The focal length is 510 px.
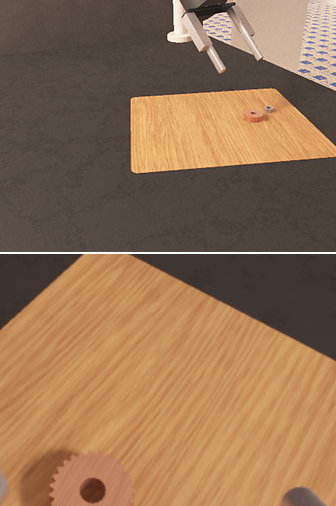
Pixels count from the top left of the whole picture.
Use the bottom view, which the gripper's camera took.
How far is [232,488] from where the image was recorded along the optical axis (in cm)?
24.3

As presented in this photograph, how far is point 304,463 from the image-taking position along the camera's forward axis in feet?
0.841

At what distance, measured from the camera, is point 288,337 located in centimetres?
29.9

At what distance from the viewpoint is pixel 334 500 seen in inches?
9.79
